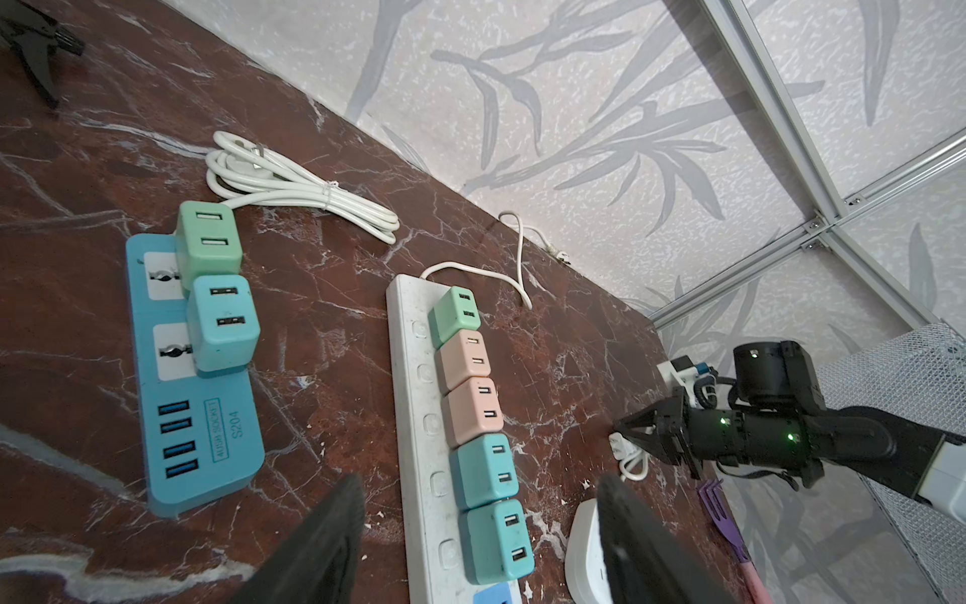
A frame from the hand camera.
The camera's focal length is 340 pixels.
### Would pushing the plug located at (622, 447) to the right, as seen from the camera, move it toward the blue power strip located at (199, 418)?
No

### Does the blue power strip located at (199, 418) appear somewhere other than left of the photo's centre?
No

### If a portrait-mode effect kept the foreground crisp and blurred the background, which of the blue power strip located at (199, 418) or the plug located at (622, 447) would end up blurrier?
The plug

